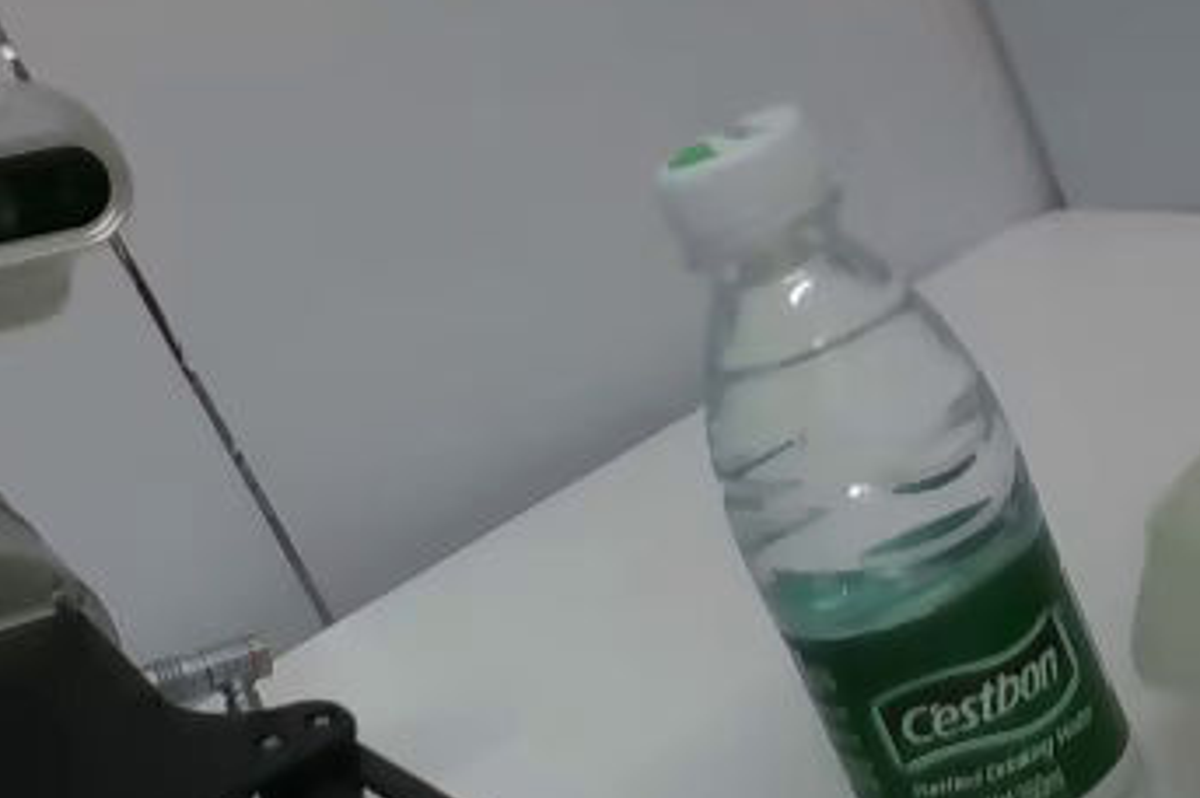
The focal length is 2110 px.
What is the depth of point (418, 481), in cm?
88.6
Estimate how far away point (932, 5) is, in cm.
87.2
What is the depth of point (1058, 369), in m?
0.74
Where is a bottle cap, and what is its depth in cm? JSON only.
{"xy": [757, 176], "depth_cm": 39.9}
